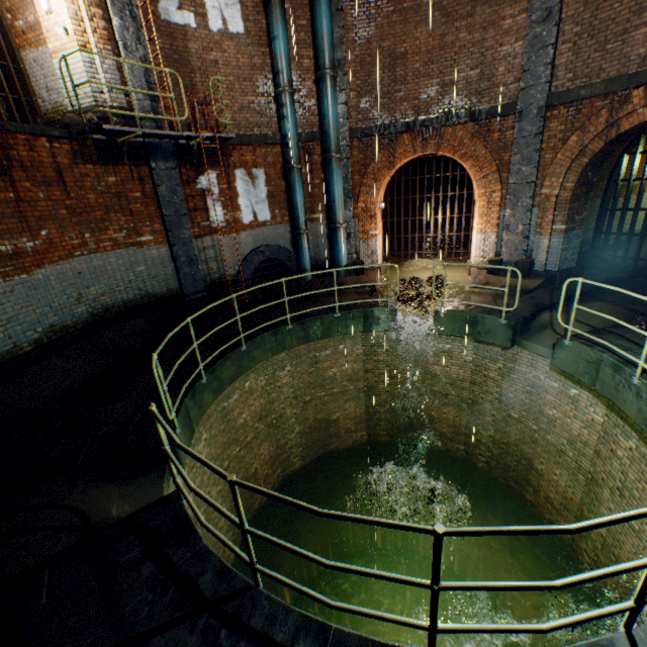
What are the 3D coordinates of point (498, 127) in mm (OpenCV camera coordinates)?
(5041, -5622, 9297)

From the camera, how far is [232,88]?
30.6ft

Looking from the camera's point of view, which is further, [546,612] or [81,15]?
[546,612]

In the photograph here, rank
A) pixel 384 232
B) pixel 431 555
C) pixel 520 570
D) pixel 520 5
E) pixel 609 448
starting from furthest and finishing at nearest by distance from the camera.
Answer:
pixel 384 232 → pixel 431 555 → pixel 520 570 → pixel 520 5 → pixel 609 448

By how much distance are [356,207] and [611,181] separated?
7982 mm

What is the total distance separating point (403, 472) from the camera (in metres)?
11.5

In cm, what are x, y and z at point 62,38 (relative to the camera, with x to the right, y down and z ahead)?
(-571, -622, 707)

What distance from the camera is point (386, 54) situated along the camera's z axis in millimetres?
9648

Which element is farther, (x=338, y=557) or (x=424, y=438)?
(x=338, y=557)

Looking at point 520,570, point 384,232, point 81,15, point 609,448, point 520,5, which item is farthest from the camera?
point 384,232

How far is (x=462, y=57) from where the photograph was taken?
9.15 m

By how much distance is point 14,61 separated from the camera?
8312 millimetres

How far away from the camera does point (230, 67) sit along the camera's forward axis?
9.17 metres

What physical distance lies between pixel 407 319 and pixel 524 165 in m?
5.39

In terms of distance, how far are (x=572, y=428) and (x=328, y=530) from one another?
9.21m

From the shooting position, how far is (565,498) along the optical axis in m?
7.43

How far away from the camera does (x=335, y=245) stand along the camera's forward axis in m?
11.3

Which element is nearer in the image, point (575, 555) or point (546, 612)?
point (575, 555)

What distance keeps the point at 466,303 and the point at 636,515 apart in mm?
7336

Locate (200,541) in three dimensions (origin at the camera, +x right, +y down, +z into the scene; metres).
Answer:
(-1.21, 2.15, 3.19)

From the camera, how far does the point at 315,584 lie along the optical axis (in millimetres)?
12102

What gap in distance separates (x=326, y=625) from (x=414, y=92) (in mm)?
12223

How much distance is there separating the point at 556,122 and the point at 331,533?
590 inches
